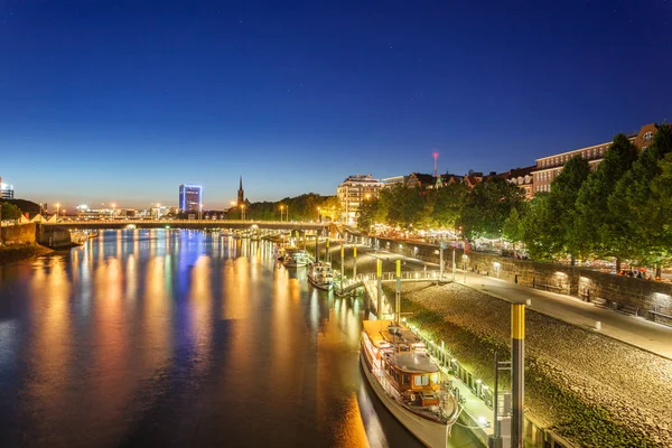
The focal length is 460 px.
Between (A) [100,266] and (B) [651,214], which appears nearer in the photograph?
(B) [651,214]

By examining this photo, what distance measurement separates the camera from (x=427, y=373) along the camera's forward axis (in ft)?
63.8

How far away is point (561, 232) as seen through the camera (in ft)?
127

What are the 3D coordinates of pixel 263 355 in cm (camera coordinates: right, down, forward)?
(-487, 887, 3111)

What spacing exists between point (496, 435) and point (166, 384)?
17898 millimetres

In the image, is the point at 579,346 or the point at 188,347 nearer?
the point at 579,346

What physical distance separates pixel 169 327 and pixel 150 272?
38.3 m

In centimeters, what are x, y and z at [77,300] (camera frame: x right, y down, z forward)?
(-2719, 808, 4862)

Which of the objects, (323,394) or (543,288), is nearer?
(323,394)

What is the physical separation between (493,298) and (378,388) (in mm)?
15236

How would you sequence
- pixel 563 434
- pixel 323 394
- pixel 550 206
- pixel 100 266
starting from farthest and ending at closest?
1. pixel 100 266
2. pixel 550 206
3. pixel 323 394
4. pixel 563 434

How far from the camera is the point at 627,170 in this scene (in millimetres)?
31375

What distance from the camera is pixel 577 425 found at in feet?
56.1

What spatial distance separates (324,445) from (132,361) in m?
16.0

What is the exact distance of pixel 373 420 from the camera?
2155cm

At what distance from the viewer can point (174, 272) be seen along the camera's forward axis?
73.2 m

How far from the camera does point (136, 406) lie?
75.5 ft

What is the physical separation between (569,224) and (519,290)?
6610 millimetres

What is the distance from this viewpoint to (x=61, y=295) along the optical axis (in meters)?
51.5

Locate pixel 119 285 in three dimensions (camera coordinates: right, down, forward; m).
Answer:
(-28.07, 7.90, 59.78)

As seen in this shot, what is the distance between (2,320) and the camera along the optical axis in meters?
40.0

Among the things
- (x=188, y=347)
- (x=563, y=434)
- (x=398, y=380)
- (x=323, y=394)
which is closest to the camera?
(x=563, y=434)

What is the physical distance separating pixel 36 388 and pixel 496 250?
161ft
